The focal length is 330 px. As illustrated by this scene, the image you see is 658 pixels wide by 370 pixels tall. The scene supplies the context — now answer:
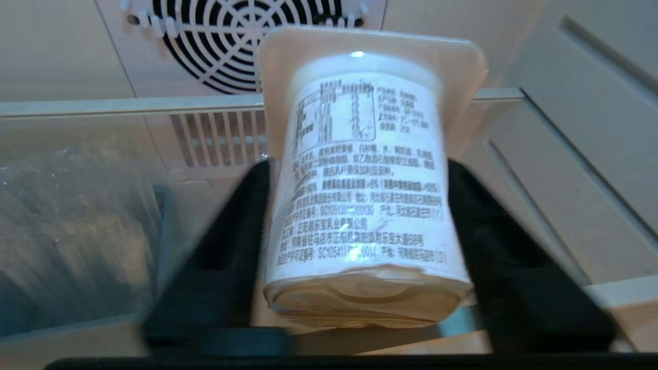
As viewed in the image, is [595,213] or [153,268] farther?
[153,268]

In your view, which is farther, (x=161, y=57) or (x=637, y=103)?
(x=161, y=57)

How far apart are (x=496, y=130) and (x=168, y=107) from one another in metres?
0.183

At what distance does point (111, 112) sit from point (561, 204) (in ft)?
0.744

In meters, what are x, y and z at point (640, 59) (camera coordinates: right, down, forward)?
(0.112, -0.046, 0.120)

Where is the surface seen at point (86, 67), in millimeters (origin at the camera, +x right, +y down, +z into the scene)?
(-116, -57, 158)

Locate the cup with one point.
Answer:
[360, 185]

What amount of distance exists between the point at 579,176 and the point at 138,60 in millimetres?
210

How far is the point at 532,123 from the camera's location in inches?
6.71

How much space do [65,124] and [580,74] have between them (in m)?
0.241

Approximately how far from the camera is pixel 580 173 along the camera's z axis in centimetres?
14.7

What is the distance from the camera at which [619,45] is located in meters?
0.126

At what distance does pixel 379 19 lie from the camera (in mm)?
160

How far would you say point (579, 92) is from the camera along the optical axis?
0.469 ft

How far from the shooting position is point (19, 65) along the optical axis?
0.153 metres

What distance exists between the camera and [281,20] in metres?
0.154

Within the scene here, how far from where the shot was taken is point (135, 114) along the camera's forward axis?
0.567ft

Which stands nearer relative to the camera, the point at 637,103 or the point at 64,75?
the point at 637,103
